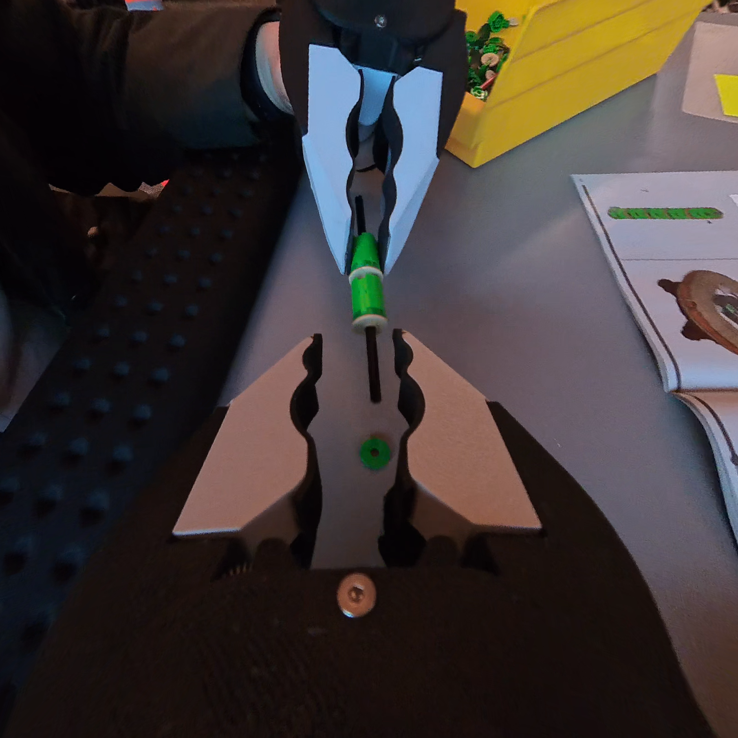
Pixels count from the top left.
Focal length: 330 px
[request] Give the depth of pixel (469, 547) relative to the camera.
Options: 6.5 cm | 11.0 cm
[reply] 6.5 cm
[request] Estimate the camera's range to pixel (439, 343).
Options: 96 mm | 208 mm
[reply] 208 mm
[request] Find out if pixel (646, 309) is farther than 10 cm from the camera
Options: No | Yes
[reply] Yes
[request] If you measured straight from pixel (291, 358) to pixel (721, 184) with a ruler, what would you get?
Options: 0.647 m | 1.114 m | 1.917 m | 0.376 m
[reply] 0.376 m
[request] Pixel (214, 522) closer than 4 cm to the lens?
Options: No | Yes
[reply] No
